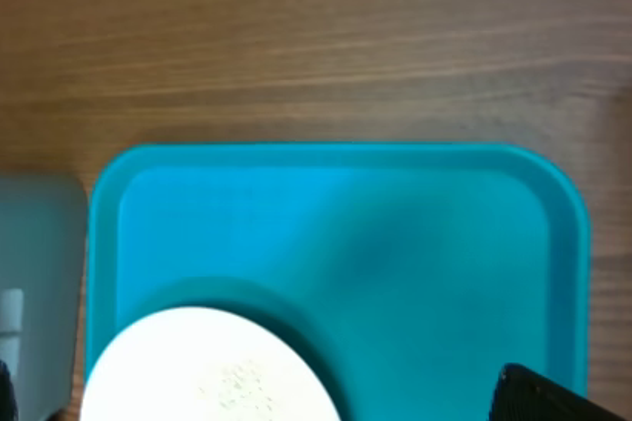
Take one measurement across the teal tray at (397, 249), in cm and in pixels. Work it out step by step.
Physical size ~ 30.8 cm
Edges: (88, 314), (586, 314)
Size in pixels = 586 - 88 = 498 px
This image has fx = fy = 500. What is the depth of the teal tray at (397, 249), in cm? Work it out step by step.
Depth = focal length * physical size / size in pixels = 500 * 30.8 / 498 = 30.9 cm
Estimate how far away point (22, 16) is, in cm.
39.4
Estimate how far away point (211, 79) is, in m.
0.34
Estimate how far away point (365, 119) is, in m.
0.31
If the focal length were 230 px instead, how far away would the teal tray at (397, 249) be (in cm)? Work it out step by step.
Depth = focal length * physical size / size in pixels = 230 * 30.8 / 498 = 14.2 cm
